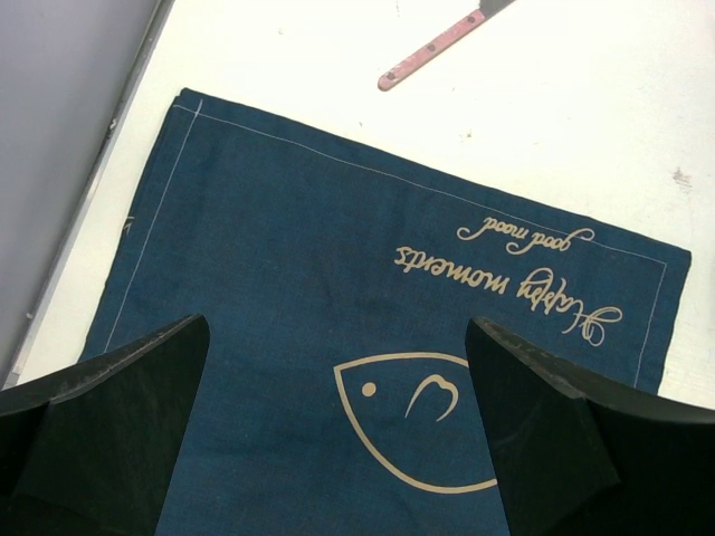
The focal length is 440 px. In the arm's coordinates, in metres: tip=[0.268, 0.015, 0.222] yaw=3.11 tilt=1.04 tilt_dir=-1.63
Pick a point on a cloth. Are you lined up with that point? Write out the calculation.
Cloth: pixel (339, 261)
Spot straight below the gripper: (332, 335)
Gap right in the picture ≈ 0.005 m
Gap up in the picture ≈ 0.059 m
Picture right, in the arm's axes = (cos(yaw), sin(yaw)) = (cos(3.11), sin(3.11)) = (-1.000, 0.032)
Picture up, in the arm's axes = (-sin(yaw), cos(yaw)) = (-0.032, -1.000)
Move = gap right * picture right + gap up * picture up = 0.005 * (-1.000, 0.032) + 0.059 * (-0.032, -1.000) = (-0.007, -0.059) m
New position = tip + move = (0.268, 0.015) + (-0.007, -0.059) = (0.261, -0.044) m
Distance to move = sqrt((-0.007)^2 + (-0.059)^2) = 0.059 m
Lined up (within 0.02 m)? 0.059 >= 0.02, so no
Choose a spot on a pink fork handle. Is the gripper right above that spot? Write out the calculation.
Pink fork handle: pixel (450, 36)
Spot straight below the gripper: (332, 335)
Gap right in the picture ≈ 0.102 m
Gap up in the picture ≈ 0.264 m
Picture right, in the arm's axes = (cos(yaw), sin(yaw)) = (cos(3.11), sin(3.11)) = (-1.000, 0.032)
Picture up, in the arm's axes = (-sin(yaw), cos(yaw)) = (-0.032, -1.000)
Move = gap right * picture right + gap up * picture up = 0.102 * (-1.000, 0.032) + 0.264 * (-0.032, -1.000) = (-0.110, -0.261) m
New position = tip + move = (0.268, 0.015) + (-0.110, -0.261) = (0.158, -0.246) m
Distance to move = sqrt((-0.110)^2 + (-0.261)^2) = 0.283 m
Lined up (within 0.02 m)? 0.283 >= 0.02, so no
